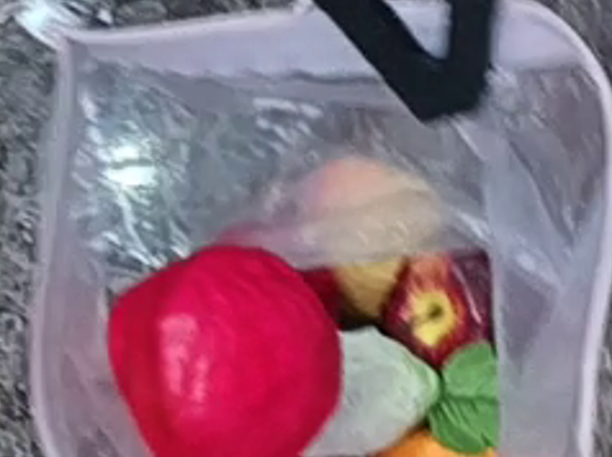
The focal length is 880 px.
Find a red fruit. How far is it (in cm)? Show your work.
Location: (225, 340)
Edges: (135, 415), (331, 317)
Apparent size = √((331 − 135)² + (415 − 317)²) = 219 px
Physical size ≈ 6.5 cm
Depth = focal length × physical size / apparent size = 880 × 6.5 / 219 = 26.1 cm
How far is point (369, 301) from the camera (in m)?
0.361
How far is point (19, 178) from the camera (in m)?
0.446
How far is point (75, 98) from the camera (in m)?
0.237
